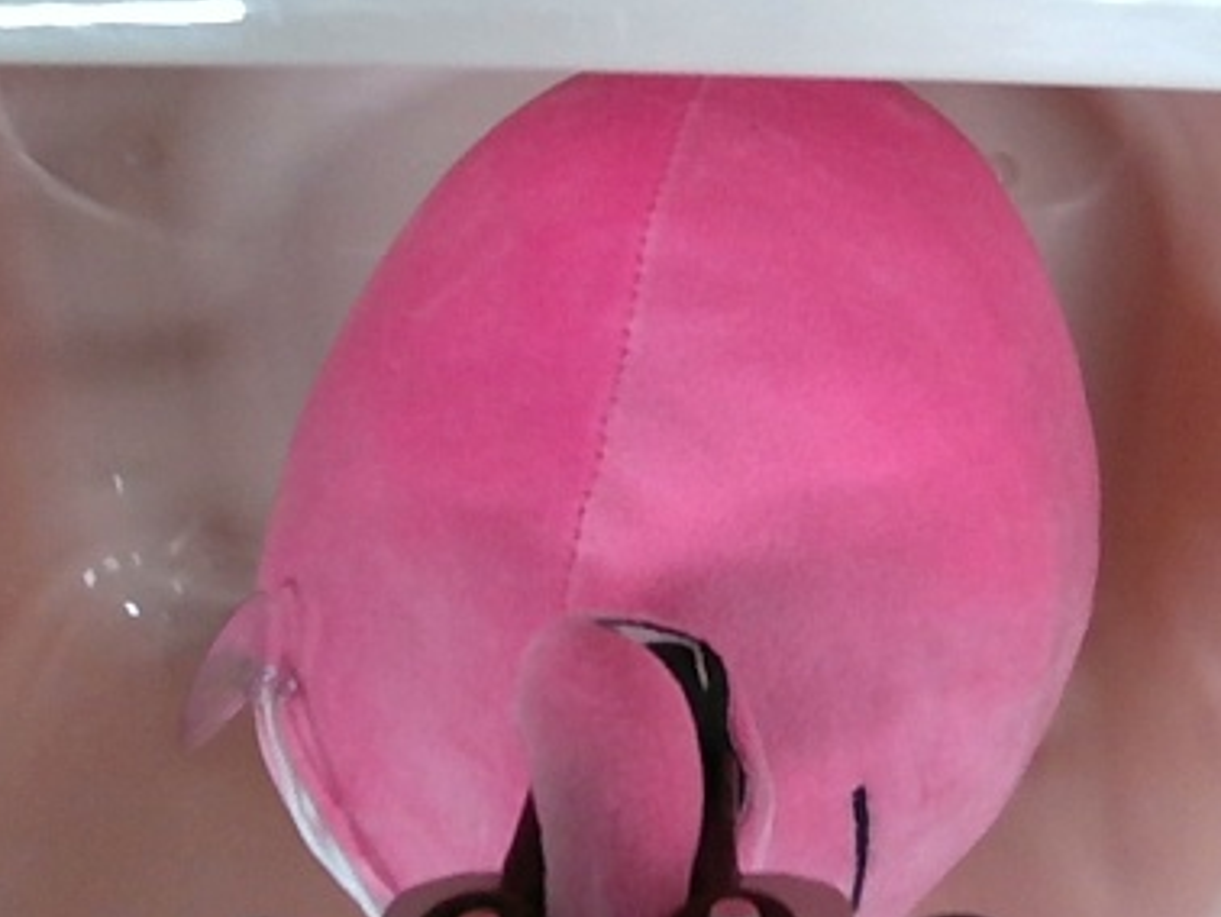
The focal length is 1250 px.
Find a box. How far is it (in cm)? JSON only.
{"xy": [33, 221], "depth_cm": 30.0}
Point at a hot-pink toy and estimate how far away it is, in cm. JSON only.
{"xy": [705, 366], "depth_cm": 16.9}
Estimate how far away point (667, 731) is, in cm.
12.5
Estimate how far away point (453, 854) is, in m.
0.158
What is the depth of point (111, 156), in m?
0.296
